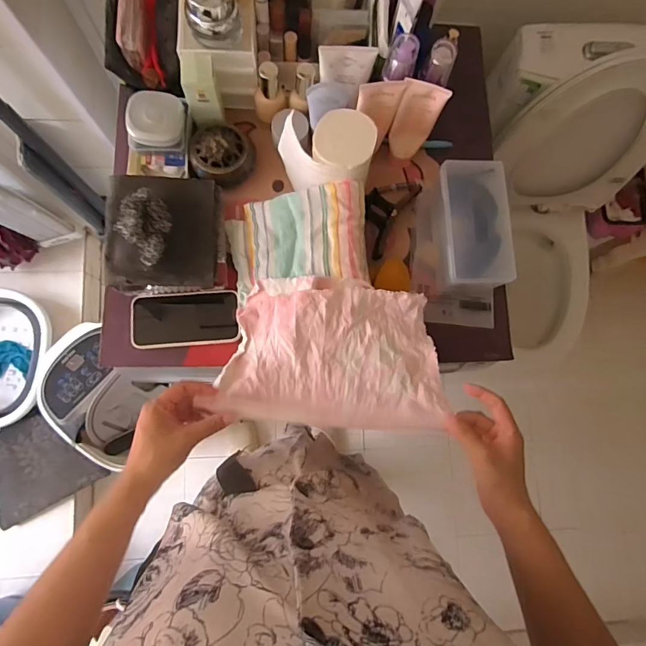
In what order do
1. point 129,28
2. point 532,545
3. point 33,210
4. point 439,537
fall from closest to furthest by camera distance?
point 532,545 < point 129,28 < point 33,210 < point 439,537

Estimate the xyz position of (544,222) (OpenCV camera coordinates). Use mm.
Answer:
(619, -282, 1165)

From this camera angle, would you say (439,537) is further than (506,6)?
Yes

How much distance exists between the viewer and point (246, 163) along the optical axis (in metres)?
0.60

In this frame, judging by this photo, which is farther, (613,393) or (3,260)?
(613,393)

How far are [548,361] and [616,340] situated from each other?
0.28 metres

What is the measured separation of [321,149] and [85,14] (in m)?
0.65

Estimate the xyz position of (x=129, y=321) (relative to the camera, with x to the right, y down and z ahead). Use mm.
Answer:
(-266, -2, 574)

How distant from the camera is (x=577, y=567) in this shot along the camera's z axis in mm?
1696

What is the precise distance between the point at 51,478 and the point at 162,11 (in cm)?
115.3

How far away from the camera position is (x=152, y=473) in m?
0.41

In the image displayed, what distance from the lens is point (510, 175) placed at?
96.2cm

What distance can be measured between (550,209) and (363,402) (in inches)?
34.94

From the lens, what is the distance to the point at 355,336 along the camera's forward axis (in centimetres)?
51.8

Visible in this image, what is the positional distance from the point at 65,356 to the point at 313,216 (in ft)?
2.60

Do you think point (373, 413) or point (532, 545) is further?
point (373, 413)

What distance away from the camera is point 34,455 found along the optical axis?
1135mm

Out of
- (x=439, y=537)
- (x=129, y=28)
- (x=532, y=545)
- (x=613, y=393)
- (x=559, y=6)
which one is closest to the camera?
(x=532, y=545)

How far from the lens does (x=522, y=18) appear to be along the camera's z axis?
0.88m

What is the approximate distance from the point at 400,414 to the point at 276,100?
1.517 feet

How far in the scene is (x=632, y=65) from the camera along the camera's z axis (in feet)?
2.36

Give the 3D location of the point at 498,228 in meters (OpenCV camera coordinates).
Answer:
(0.239, -0.130, 0.570)

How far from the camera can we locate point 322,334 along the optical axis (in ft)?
1.70
